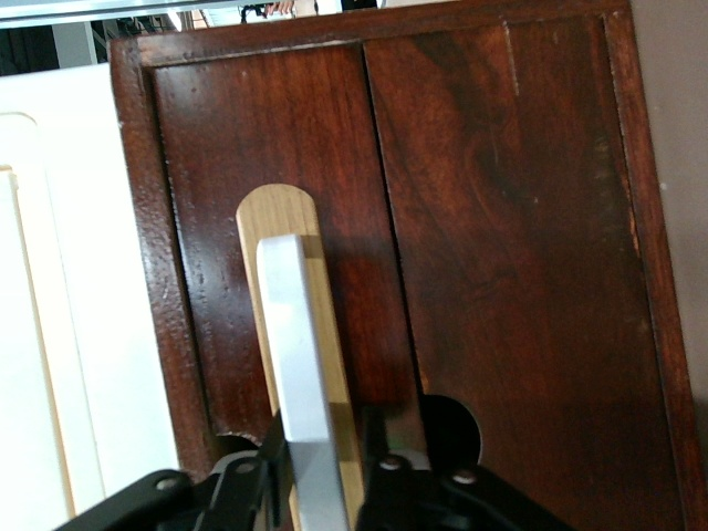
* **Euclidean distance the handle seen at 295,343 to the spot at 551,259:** 106 mm.
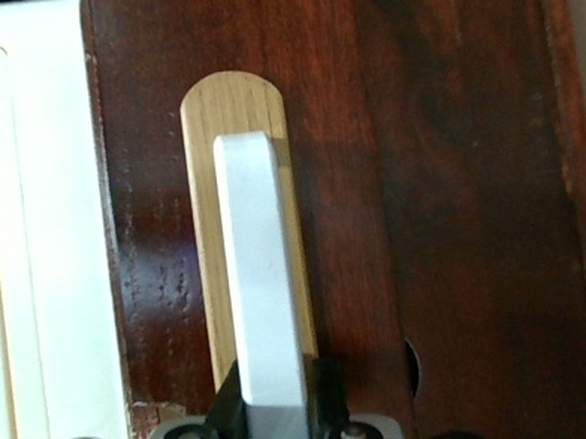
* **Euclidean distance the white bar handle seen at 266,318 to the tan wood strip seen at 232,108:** 69 mm.
